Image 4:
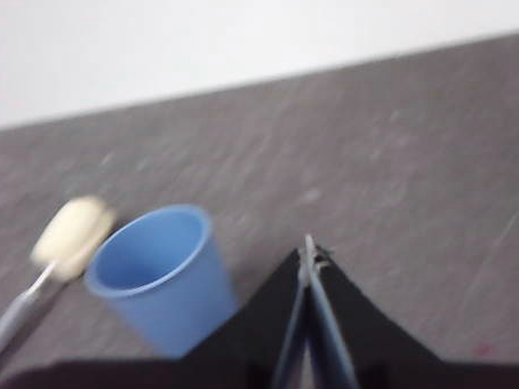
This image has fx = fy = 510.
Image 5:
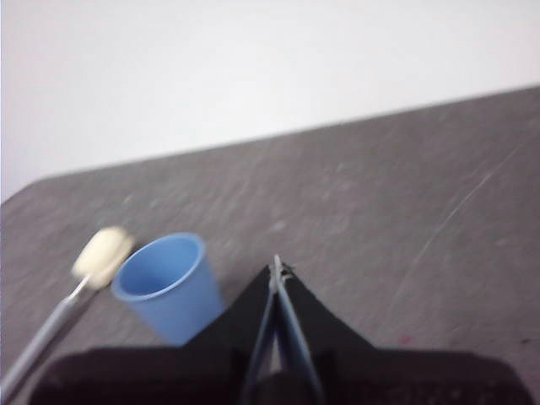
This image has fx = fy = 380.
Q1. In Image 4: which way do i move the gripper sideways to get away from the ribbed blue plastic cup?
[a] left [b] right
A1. b

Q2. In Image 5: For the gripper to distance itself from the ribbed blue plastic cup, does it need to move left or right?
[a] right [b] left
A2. a

